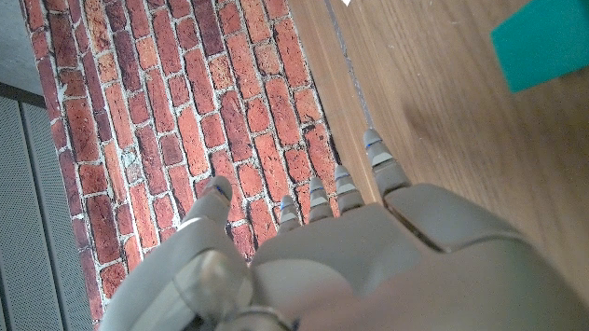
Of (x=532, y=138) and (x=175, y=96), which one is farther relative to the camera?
(x=175, y=96)

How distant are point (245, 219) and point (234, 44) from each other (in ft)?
1.52

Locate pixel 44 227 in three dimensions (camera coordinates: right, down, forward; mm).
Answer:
(-1304, 295, 1039)

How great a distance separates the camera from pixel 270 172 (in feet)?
1.88

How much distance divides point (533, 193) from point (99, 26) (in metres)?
1.00

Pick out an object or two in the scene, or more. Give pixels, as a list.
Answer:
- teal block (545, 44)

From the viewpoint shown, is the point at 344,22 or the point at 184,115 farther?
the point at 184,115

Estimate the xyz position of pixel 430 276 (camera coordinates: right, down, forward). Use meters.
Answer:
(0.032, 0.024, 0.050)

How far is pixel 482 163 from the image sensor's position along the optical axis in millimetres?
139

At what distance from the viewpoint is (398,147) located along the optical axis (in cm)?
24.1

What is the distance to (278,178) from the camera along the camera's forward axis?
1.867ft

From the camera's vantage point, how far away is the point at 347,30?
0.28 m

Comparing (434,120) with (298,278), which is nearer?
(298,278)

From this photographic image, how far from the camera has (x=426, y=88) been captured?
0.554 feet

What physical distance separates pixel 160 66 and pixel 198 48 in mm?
125

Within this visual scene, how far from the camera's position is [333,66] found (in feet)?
1.26

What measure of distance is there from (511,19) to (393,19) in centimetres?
12.3

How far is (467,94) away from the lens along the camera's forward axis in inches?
5.33
